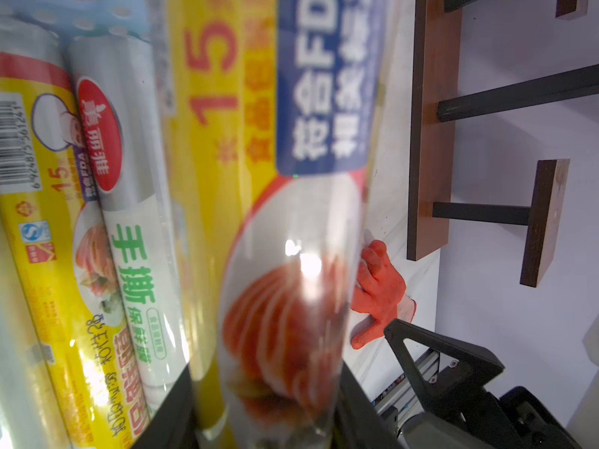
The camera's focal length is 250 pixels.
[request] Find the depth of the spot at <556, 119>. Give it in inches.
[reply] 18.8
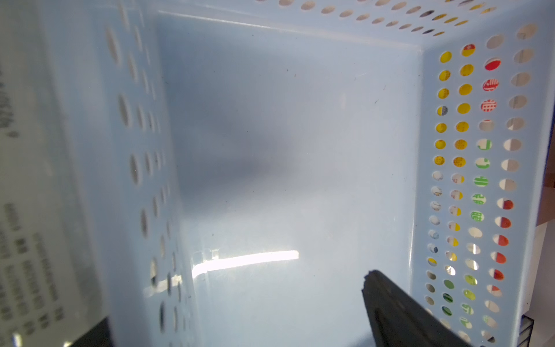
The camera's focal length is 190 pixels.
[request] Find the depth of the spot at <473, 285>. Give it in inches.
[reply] 7.0
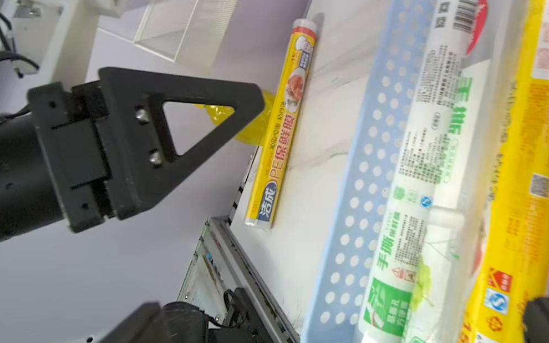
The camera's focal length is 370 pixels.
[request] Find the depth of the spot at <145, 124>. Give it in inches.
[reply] 8.3
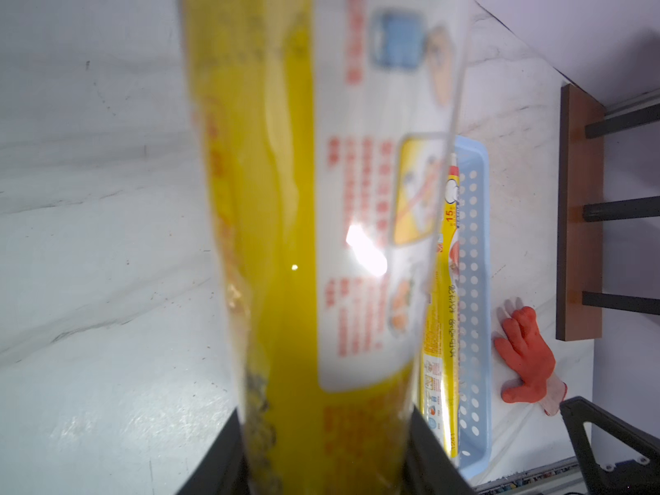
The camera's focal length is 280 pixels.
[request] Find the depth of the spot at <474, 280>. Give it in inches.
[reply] 12.6
